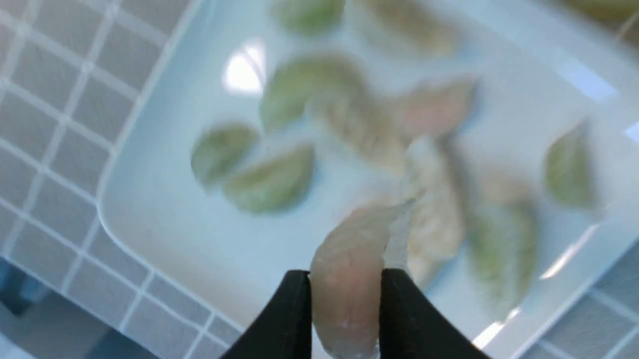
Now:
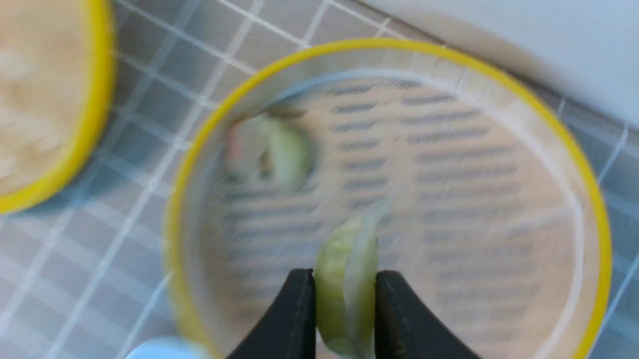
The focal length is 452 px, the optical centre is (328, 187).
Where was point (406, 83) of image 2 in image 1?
out of view
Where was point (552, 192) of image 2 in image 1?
out of view
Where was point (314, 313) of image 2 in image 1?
on the gripper
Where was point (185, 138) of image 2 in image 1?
out of view
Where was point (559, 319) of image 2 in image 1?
out of view
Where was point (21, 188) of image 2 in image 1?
out of view
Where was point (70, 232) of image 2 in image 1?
out of view
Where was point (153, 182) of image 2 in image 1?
out of view
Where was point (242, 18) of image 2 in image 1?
out of view
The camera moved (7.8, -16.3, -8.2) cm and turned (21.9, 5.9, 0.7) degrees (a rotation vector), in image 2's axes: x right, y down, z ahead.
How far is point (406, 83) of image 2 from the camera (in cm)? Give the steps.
Same point in image 1: out of view, so can't triangulate
Estimated depth ≈ 31.4 cm
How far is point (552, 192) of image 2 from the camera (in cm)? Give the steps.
Same point in image 1: out of view, so can't triangulate
Estimated depth ≈ 28.6 cm
